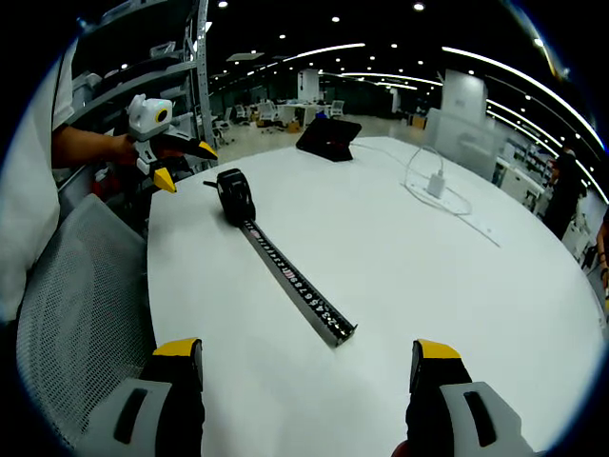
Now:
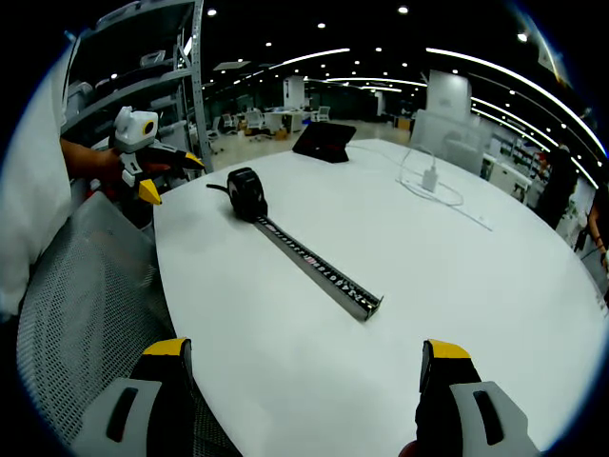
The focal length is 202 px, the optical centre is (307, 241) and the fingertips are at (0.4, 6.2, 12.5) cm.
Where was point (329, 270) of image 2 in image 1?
[306, 287]
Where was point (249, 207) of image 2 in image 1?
[236, 210]
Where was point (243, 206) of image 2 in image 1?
[230, 209]
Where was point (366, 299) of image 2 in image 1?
[340, 324]
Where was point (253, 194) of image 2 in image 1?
[239, 198]
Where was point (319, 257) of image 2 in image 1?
[298, 271]
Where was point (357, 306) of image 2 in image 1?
[329, 331]
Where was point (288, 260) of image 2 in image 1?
[268, 271]
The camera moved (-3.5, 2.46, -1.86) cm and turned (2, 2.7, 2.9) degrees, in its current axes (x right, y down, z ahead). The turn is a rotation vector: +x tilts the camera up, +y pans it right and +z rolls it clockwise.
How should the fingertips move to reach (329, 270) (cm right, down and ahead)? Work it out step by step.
Same point in image 1: (306, 287)
Lens distortion: small
With the camera's turn undone = (306, 287) rotated by (-2, -2.7, -2.9) degrees = (299, 295)
Parallax in x = 299 - 329 = -30 px
Pixels from centre = 299 - 307 = -8 px
Depth = (focal length * move right - pixels from centre * move ahead) / parallax = (202 * (-3.5) - (-8) * (-1.86)) / (-30) = (-707 - 14.88) / (-30) = -721.88 / (-30) = 24.1 cm
Right of the camera = (x - centre x) * depth / focal length = (329 - 307) * 24.1 / 202 = 2.6 cm
Down from the camera = (y - centre y) * depth / focal length = (270 - 241) * 24.1 / 202 = 3.5 cm
Offset = (right, down, depth) - fingertips = (2.6, 3.5, 24.1) - (0.4, 6.2, 12.5) = (2.2, -2.7, 11.6) cm
Between the fingers? no
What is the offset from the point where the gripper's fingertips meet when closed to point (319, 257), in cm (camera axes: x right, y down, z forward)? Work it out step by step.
Same point in image 1: (298, 271)
Lens distortion: small
With the camera's turn undone = (298, 271) rotated by (-2, -2.7, -2.9) degrees = (290, 279)
Parallax in x = 290 - 319 = -29 px
Pixels from centre = 290 - 307 = -17 px
Depth = (focal length * move right - pixels from centre * move ahead) / parallax = (202 * (-3.5) - (-17) * (-1.86)) / (-29) = (-707 - 31.62) / (-29) = -738.62 / (-29) = 25.5 cm
Right of the camera = (x - centre x) * depth / focal length = (319 - 307) * 25.5 / 202 = 1.5 cm
Down from the camera = (y - centre y) * depth / focal length = (257 - 241) * 25.5 / 202 = 2.0 cm
Offset = (right, down, depth) - fingertips = (1.5, 2.0, 25.5) - (0.4, 6.2, 12.5) = (1.1, -4.2, 13.0) cm
Between the fingers? no
